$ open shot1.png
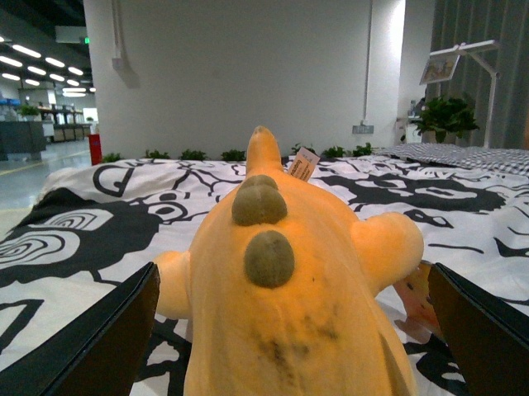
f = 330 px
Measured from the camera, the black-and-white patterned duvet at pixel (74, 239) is 42.8 cm away.
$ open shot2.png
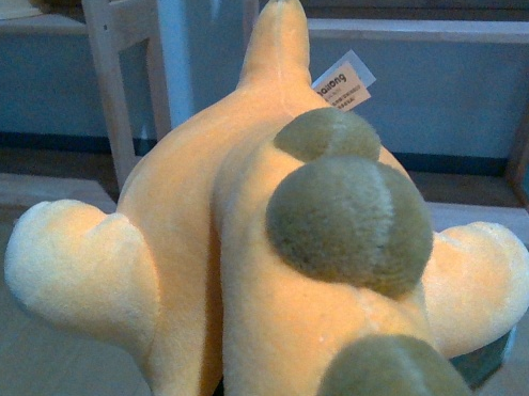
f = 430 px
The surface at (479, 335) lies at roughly 13.5 cm from the camera.
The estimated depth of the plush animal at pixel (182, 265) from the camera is 12.0 cm.
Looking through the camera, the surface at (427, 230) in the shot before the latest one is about 47.1 cm away.
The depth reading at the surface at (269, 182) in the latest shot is 7.4 cm.
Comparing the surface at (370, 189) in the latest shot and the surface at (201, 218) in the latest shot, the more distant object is the surface at (201, 218) in the latest shot.
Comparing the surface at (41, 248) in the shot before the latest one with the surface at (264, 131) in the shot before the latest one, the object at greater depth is the surface at (41, 248) in the shot before the latest one.
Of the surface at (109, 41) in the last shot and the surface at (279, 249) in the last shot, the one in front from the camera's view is the surface at (279, 249) in the last shot.
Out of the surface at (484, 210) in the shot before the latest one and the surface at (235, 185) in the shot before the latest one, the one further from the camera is the surface at (235, 185) in the shot before the latest one.
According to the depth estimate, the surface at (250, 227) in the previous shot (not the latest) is 12.6 cm from the camera.
